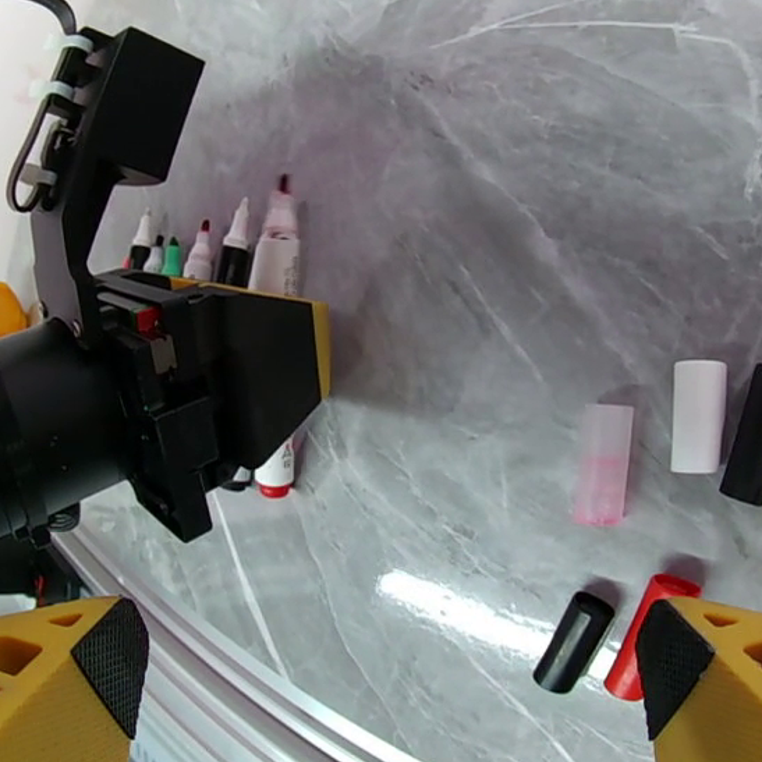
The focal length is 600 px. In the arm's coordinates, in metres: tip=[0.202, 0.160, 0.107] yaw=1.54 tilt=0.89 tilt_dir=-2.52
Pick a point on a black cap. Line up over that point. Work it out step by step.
Black cap: at (588, 617)
Where the gripper would land: (592, 552)
Gap right in the image ≈ 0.003 m
Gap up in the image ≈ -0.019 m
Image right, in the arm's axes = (cos(yaw), sin(yaw)) = (cos(1.54), sin(1.54)) = (0.031, 1.000)
Image up, in the arm's axes = (-sin(yaw), cos(yaw)) = (-1.000, 0.031)
Move = gap right * image right + gap up * image up = 0.003 * (0.031, 1.000) + (-0.019) * (-1.000, 0.031) = (0.019, 0.002) m
Target = tip + move = (0.202, 0.160) + (0.019, 0.002) = (0.221, 0.162) m
Distance to move = sqrt(0.019^2 + 0.002^2) = 0.019 m
Lined up before moving (within 0.02 m)? 0.019 < 0.02, so yes
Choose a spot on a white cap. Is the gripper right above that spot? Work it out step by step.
White cap: at (700, 379)
Where the gripper would land: (592, 552)
Gap right in the image ≈ 0.037 m
Gap up in the image ≈ 0.050 m
Image right, in the arm's axes = (cos(yaw), sin(yaw)) = (cos(1.54), sin(1.54)) = (0.031, 1.000)
Image up, in the arm's axes = (-sin(yaw), cos(yaw)) = (-1.000, 0.031)
Move = gap right * image right + gap up * image up = 0.037 * (0.031, 1.000) + 0.050 * (-1.000, 0.031) = (-0.049, 0.039) m
Target = tip + move = (0.202, 0.160) + (-0.049, 0.039) = (0.153, 0.199) m
Distance to move = sqrt((-0.049)^2 + 0.039^2) = 0.063 m
Lined up (within 0.02 m)? 0.063 >= 0.02, so no
